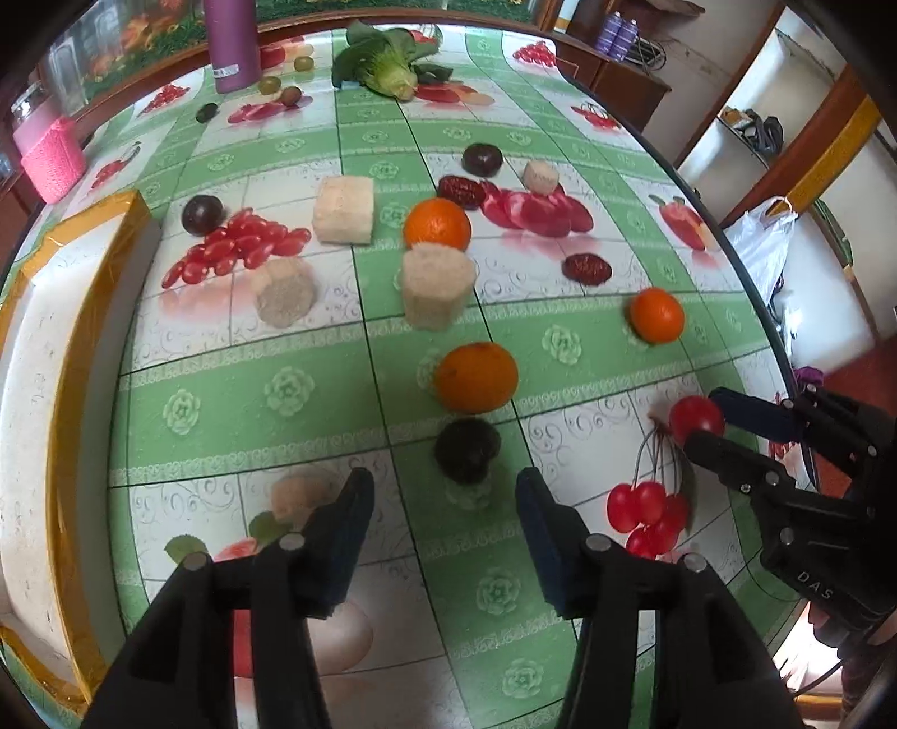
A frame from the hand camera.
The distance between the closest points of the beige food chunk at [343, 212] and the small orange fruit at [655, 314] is 15 cm.
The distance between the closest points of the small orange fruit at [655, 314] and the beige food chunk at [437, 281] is 10 cm.
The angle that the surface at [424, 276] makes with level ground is 5 deg.
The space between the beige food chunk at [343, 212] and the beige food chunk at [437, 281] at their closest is 3 cm.
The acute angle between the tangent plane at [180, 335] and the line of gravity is 90 deg.
